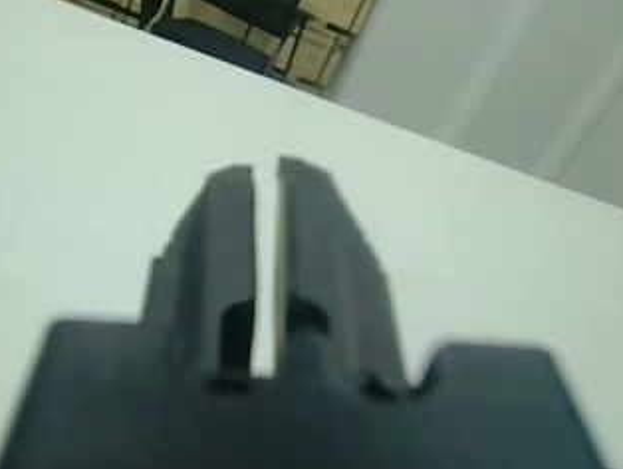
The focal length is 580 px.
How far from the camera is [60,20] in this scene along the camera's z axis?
1.676 ft

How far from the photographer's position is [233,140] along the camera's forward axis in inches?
17.23

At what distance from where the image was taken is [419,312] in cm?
33.3

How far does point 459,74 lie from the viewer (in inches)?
111.16

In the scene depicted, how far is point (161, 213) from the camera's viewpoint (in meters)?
0.303

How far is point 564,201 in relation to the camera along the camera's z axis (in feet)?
2.401

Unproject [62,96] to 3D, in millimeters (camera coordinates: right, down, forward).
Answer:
(-165, -92, 375)

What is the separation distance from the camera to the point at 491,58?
110.45 inches

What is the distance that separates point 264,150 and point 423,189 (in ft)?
0.537

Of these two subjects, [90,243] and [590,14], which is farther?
[590,14]

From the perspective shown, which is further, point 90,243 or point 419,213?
point 419,213

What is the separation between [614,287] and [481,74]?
2503 millimetres

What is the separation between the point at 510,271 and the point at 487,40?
2579mm

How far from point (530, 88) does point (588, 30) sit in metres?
0.342

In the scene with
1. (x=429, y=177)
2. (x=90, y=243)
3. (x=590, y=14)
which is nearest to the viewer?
(x=90, y=243)

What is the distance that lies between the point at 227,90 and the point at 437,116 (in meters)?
2.488

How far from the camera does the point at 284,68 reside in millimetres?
2601

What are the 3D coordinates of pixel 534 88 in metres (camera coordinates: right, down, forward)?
(1.062, -0.700, 2.893)

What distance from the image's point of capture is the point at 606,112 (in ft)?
9.509

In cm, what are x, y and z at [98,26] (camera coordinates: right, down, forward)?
(-20.3, -19.8, 54.0)

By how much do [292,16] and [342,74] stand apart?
0.550 metres

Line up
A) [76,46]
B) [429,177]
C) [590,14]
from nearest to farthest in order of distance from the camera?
1. [76,46]
2. [429,177]
3. [590,14]
